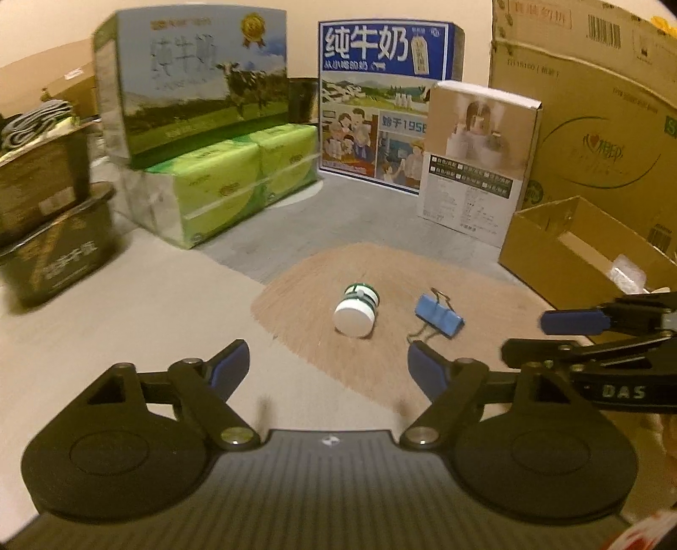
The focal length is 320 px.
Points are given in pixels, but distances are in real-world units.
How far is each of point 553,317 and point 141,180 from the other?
421 millimetres

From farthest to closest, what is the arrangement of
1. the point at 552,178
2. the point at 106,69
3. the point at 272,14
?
the point at 552,178
the point at 272,14
the point at 106,69

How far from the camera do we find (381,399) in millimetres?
198

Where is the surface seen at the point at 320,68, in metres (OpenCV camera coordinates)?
(-0.015, -0.333, 0.451)

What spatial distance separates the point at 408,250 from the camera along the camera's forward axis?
34.7cm

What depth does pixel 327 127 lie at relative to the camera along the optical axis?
50.7cm

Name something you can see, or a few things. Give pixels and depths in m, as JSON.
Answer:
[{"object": "brown mat", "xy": [330, 359], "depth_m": 0.226}]

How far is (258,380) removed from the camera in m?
0.208

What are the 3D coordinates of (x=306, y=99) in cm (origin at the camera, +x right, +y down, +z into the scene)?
(-4.3, -30.2, 50.7)

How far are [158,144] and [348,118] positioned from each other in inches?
11.89

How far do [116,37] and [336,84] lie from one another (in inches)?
13.65

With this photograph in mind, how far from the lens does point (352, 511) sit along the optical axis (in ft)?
0.132

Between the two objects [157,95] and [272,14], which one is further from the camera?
[272,14]

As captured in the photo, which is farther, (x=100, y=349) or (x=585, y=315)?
(x=100, y=349)

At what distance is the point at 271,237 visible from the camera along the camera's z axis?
0.365 meters

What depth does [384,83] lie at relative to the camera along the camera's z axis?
412mm

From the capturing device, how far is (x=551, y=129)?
0.344 m

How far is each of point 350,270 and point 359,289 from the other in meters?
0.069
